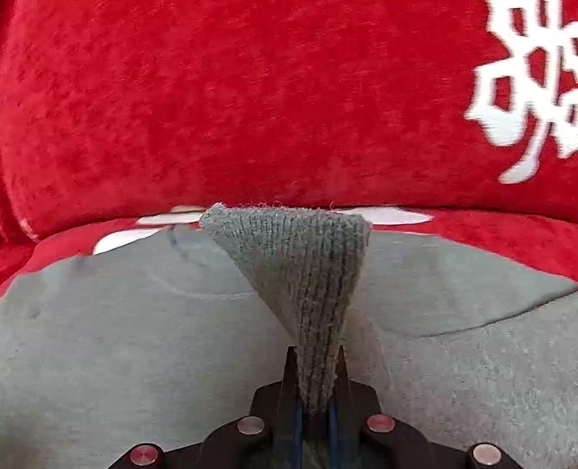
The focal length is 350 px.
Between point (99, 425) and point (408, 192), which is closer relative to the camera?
point (99, 425)

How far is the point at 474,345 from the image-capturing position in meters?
0.177

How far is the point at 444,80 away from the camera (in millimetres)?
210

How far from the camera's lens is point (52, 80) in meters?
0.232

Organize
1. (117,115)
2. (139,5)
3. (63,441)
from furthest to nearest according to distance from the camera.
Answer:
1. (117,115)
2. (139,5)
3. (63,441)

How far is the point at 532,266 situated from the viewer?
0.778ft

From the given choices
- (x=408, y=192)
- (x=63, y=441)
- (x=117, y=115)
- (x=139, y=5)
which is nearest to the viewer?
(x=63, y=441)

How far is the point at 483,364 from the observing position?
0.544 ft

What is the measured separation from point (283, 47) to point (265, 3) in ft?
0.119

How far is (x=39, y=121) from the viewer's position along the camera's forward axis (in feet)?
0.830

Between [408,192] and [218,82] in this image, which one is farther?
[408,192]

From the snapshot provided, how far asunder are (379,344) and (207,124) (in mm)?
193

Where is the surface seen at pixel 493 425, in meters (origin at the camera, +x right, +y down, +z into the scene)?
(0.106, 0.098, 0.137)

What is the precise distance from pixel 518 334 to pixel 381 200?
0.529 feet

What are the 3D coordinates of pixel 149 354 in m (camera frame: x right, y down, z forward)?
(-0.091, 0.074, 0.200)

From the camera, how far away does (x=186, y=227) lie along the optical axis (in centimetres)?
30.7

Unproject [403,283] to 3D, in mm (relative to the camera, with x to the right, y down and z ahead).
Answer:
(77, 32, 224)

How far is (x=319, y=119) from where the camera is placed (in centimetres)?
23.8

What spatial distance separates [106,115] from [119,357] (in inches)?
7.37

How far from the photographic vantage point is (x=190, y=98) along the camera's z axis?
0.235 m

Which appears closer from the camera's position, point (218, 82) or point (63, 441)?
point (63, 441)

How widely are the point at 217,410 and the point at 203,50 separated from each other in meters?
0.232

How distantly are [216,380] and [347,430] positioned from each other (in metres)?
0.129
